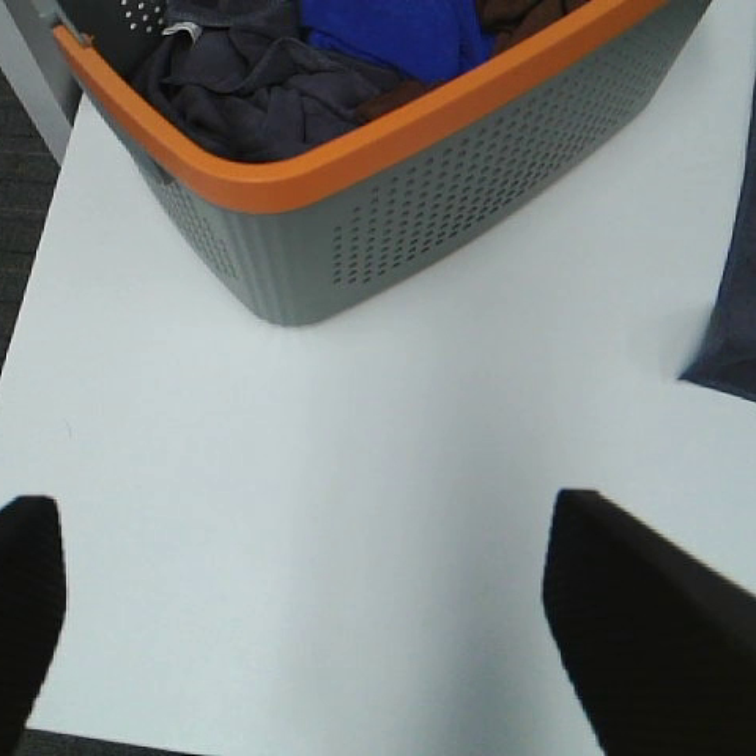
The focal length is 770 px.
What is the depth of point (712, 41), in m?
0.572
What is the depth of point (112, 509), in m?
0.464
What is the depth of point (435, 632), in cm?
42.7
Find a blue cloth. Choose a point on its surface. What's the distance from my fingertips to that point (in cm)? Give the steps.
Where the fingertips would meet: pixel (302, 547), depth ≈ 12.1 cm
Blue cloth: pixel (433, 40), depth ≈ 51.4 cm
Forward = object depth − fingertip depth = 51.4 − 12.1 = 39.3 cm
Right of the fingertips ≈ 8.6 cm
Down from the fingertips ≈ -23.1 cm
Total distance = √(forward² + right² + down²) = √(39.3² + 8.6² + (-23.1)²) = 46.4 cm
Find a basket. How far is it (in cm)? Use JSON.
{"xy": [311, 232], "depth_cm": 37.4}
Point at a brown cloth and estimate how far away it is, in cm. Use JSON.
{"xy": [517, 27], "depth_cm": 51.2}
